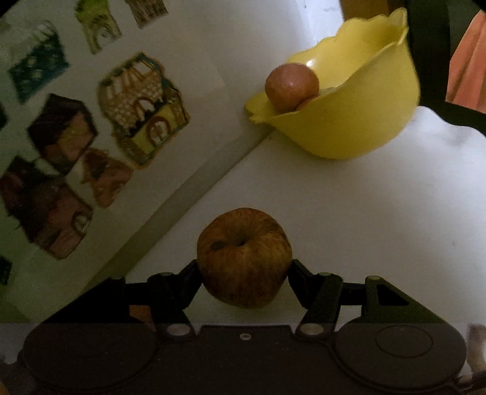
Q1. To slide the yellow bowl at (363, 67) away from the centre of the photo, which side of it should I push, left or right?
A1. left

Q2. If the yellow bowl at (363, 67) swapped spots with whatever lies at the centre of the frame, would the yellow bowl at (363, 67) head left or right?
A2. left

